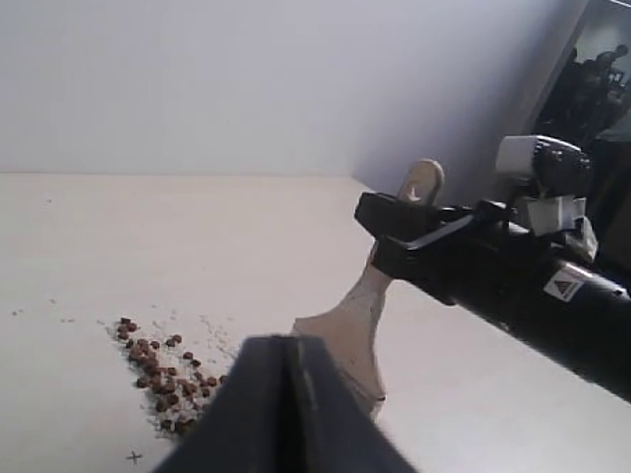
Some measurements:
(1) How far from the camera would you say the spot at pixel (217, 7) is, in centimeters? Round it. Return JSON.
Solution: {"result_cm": 77}
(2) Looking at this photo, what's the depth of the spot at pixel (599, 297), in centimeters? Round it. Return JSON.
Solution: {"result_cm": 36}
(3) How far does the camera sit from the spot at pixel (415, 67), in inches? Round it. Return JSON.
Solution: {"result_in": 44}
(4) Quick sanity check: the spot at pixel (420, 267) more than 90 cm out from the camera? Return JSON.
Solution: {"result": false}
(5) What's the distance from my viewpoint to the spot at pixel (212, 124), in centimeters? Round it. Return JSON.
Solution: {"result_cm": 86}
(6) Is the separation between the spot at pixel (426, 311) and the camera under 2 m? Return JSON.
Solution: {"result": true}
